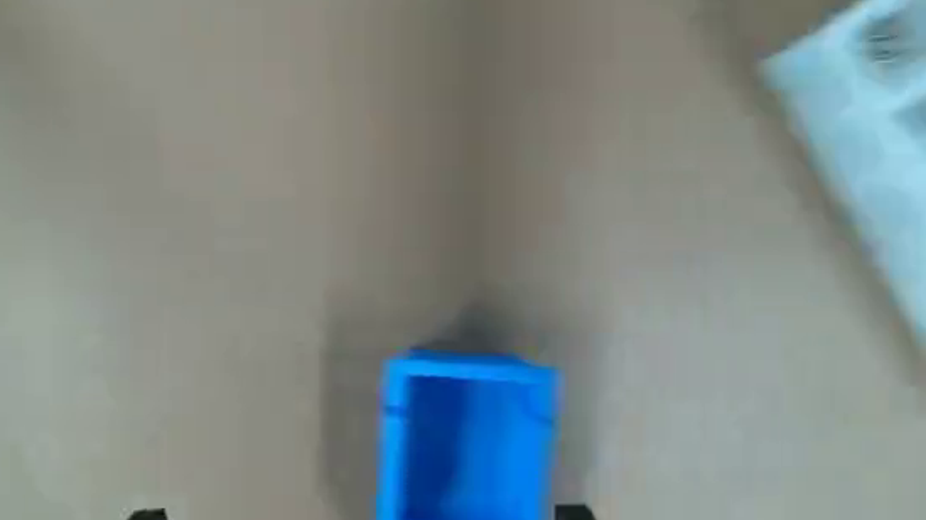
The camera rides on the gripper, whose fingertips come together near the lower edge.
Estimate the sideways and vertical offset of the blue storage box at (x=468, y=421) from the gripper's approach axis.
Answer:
right: 2.3 inches, then down: 4.0 inches
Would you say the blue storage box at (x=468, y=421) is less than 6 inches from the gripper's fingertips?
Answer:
no
